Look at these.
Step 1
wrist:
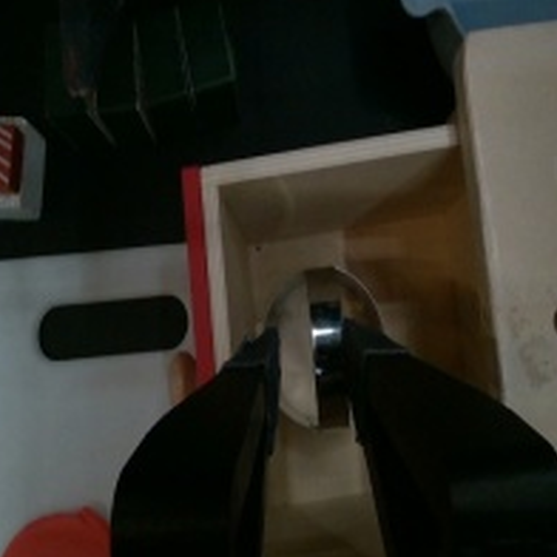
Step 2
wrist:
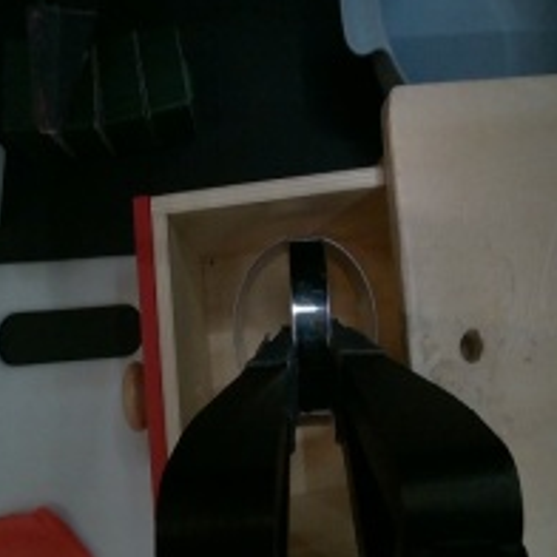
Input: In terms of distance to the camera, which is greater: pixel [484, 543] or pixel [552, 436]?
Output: Pixel [552, 436].
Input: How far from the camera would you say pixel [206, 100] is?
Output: Around 10.3in.
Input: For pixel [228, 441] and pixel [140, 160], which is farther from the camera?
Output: Pixel [140, 160].
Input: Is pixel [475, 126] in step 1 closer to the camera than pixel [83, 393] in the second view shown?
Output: Yes.
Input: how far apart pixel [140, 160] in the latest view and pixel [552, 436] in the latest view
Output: Around 8.9in.
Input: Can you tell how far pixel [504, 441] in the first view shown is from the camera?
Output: Around 3.0in.
